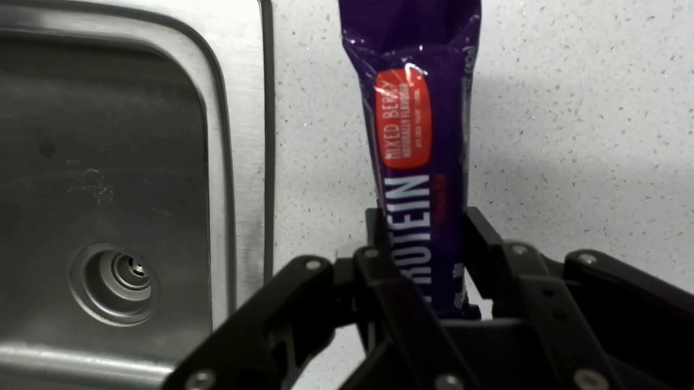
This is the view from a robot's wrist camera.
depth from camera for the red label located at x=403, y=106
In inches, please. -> 5.2 in
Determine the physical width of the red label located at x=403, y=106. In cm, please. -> 1.8 cm
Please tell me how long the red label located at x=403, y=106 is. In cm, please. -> 3.4 cm
